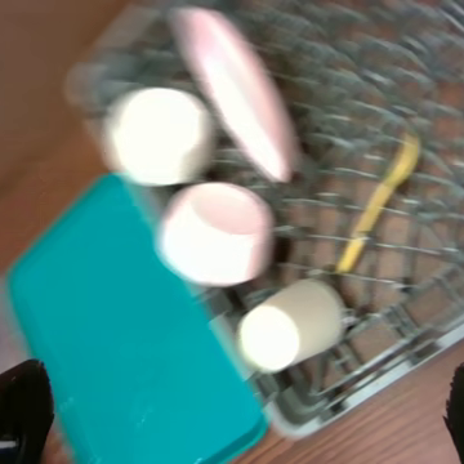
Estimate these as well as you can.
Find the true width of the small bowl at pixel <217, 223>.
[a] 462 mm [b] 58 mm [c] 115 mm [d] 231 mm
Answer:
c
Depth to the small bowl at pixel <217, 223>, please.
[a] 411 mm [b] 203 mm
Answer:
a
Report the point-to-point distance between the small bowl at pixel <217, 223> and the teal tray at pixel <156, 404>.
[a] 292 mm [b] 599 mm [c] 143 mm [d] 70 mm
Answer:
a
